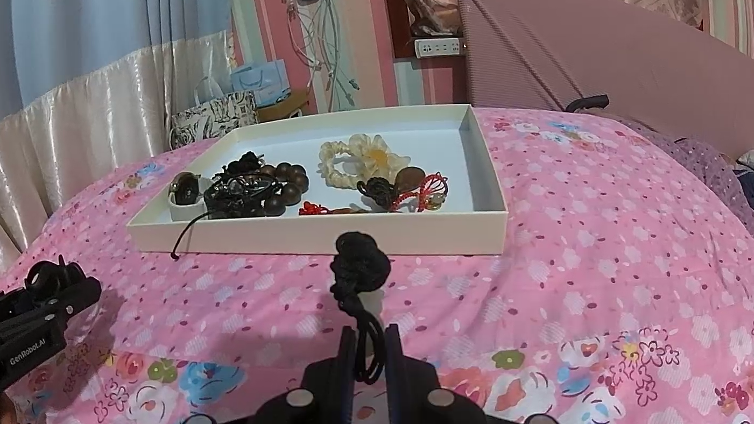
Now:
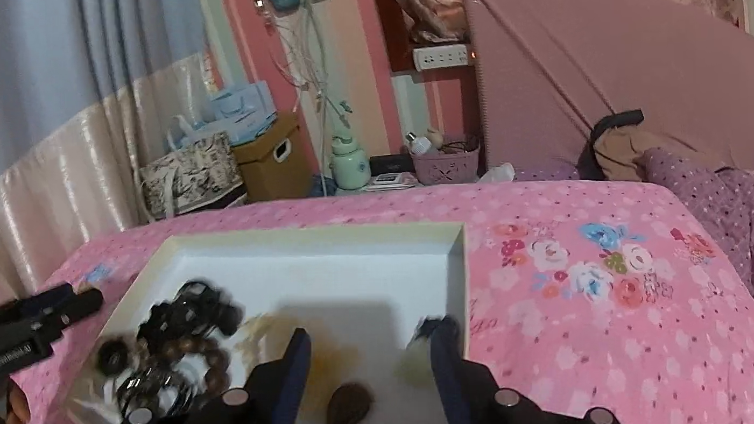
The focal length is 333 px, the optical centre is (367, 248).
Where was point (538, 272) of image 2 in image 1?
[520, 132]
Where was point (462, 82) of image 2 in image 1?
[454, 70]
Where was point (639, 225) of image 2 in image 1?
[590, 126]
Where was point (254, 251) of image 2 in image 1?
[312, 132]
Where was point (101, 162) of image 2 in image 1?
[145, 98]
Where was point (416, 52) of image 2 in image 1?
[417, 42]
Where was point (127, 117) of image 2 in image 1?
[167, 68]
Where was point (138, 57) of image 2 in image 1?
[179, 21]
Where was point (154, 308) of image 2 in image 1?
[224, 167]
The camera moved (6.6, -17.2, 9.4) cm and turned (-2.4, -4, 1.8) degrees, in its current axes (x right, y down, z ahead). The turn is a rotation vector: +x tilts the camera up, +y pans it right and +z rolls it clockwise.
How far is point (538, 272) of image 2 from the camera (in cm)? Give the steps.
Match in image 1: (520, 132)
Lens distortion: too large to triangulate
Depth by eye ≈ 22.7 cm
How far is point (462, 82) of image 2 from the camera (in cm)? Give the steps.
Match in image 1: (454, 70)
Lens distortion: too large to triangulate
Depth by eye ≈ 82.9 cm
